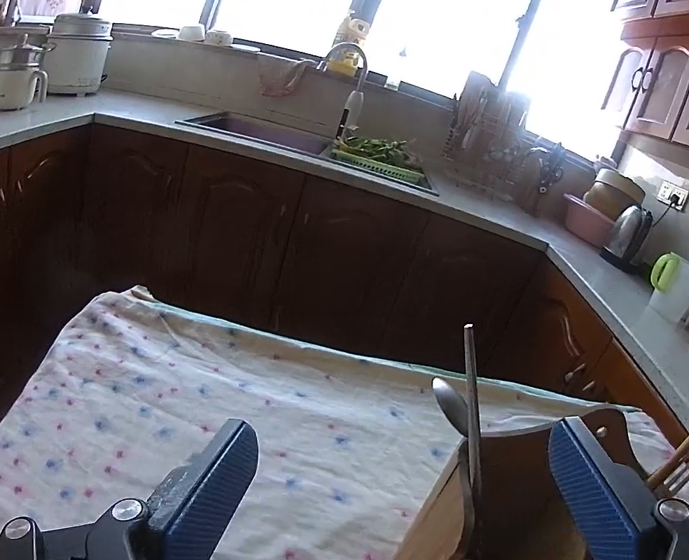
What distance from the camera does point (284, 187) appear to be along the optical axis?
1154mm

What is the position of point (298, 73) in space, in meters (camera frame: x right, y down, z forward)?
(-0.190, -0.779, 1.498)

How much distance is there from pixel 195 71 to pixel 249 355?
152.1 centimetres

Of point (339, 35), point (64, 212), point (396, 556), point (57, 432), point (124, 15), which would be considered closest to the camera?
point (396, 556)

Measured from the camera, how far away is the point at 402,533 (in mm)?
294

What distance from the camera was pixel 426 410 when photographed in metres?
0.434

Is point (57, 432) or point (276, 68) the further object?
point (276, 68)

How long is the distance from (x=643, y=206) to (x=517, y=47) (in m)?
0.859

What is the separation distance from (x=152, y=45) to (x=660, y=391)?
202.6 centimetres

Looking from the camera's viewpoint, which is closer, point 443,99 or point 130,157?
point 130,157

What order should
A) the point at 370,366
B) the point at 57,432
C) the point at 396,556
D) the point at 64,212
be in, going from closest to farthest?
1. the point at 396,556
2. the point at 57,432
3. the point at 370,366
4. the point at 64,212

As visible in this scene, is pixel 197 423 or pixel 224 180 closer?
pixel 197 423

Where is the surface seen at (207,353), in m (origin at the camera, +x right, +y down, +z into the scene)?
(-0.143, 0.073, 0.428)

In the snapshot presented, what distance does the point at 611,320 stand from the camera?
775 millimetres

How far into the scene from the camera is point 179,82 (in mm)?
1556

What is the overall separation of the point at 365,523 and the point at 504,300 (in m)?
1.064

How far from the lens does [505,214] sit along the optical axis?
1292 mm

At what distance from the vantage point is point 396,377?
46.1 centimetres

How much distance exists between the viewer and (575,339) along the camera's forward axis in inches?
35.28

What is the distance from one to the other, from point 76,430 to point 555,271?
1.121 m

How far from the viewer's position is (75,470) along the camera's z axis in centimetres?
25.7

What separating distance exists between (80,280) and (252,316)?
0.650 meters

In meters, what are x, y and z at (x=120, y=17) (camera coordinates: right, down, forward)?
(-1.117, -1.259, 1.593)
